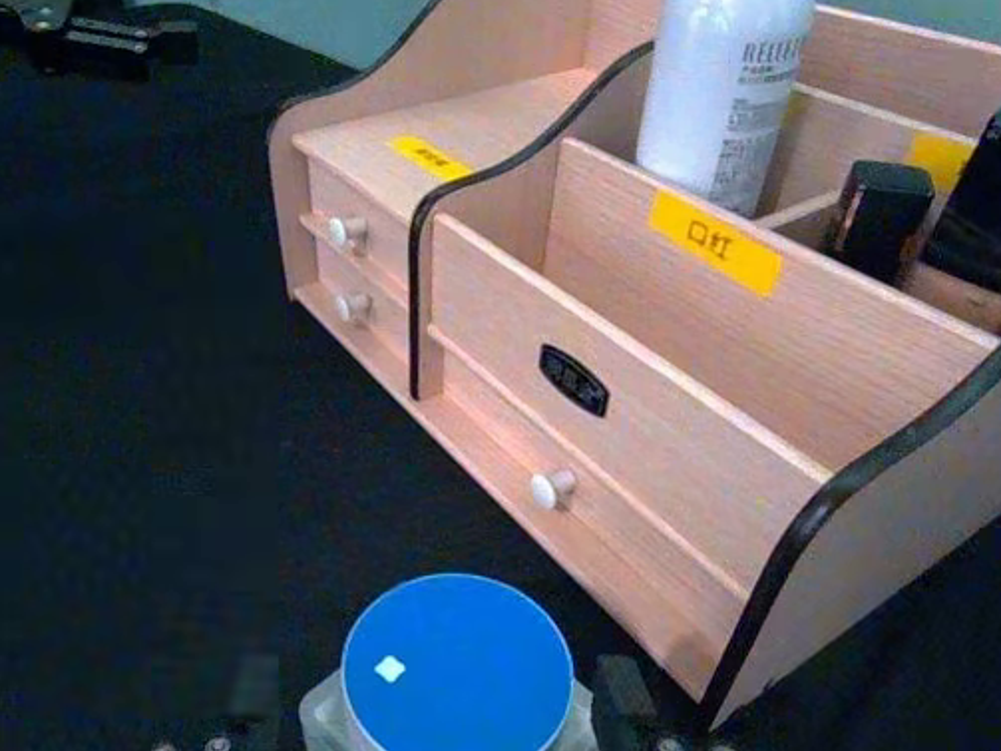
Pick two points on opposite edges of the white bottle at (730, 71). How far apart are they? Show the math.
Actual span ≈ 4.4 cm
Endpoints: (655, 51), (793, 89)
Span in the image = √((793 − 655)² + (89 − 51)²) = 143 px
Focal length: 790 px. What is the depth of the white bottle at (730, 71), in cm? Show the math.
Depth = focal length × actual span / span in the image = 790 × 4.4 / 143 = 24.3 cm
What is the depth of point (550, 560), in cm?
27.6
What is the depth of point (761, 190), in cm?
28.9
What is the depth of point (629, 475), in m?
0.23
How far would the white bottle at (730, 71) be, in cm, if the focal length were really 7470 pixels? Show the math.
Depth = focal length × actual span / span in the image = 7470 × 4.4 / 143 = 229.8 cm
